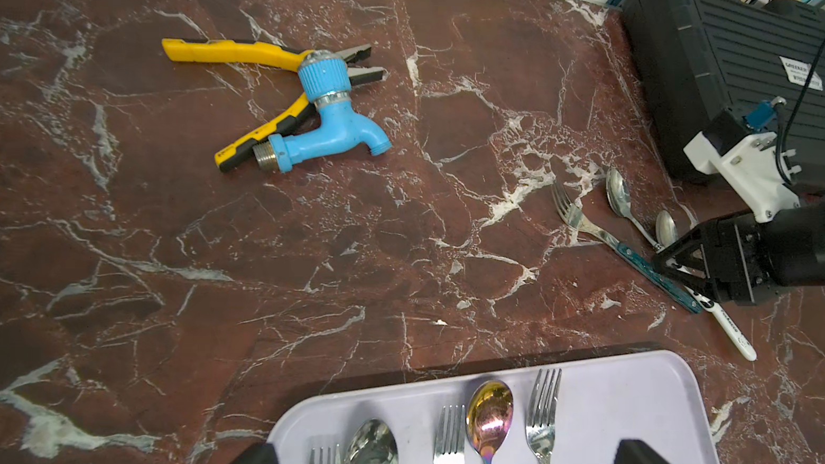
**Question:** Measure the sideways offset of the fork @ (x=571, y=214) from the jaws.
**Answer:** 13.3 centimetres right, roughly.

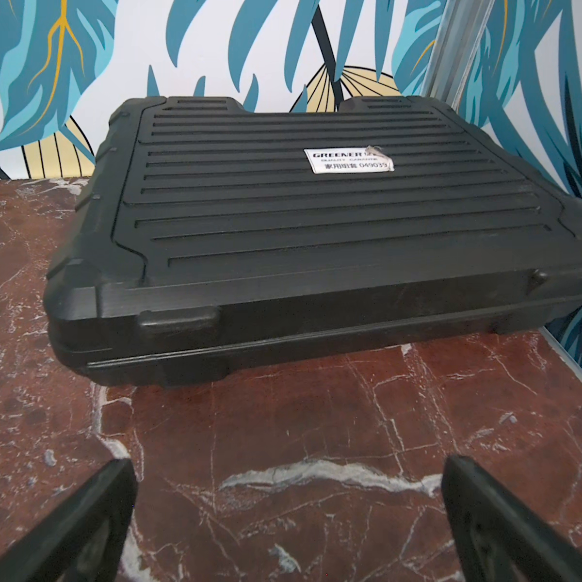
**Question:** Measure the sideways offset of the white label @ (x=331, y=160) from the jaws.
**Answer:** 3.3 centimetres right, roughly.

